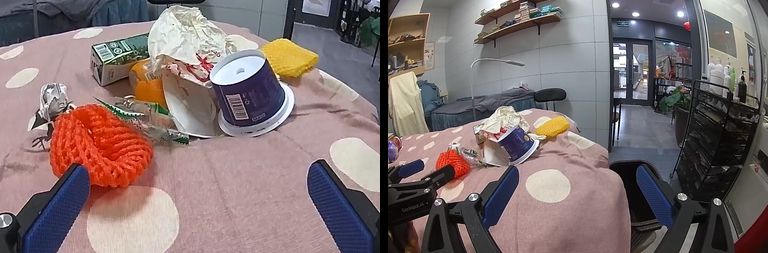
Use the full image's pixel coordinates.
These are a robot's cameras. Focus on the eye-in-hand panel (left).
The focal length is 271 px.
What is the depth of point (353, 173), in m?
0.19
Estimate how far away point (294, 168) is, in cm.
20.7
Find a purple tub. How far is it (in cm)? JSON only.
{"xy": [247, 96], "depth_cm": 26.0}
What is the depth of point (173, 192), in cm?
19.2
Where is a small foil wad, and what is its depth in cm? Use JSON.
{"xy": [53, 97], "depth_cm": 25.9}
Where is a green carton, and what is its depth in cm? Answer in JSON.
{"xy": [117, 57], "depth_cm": 35.4}
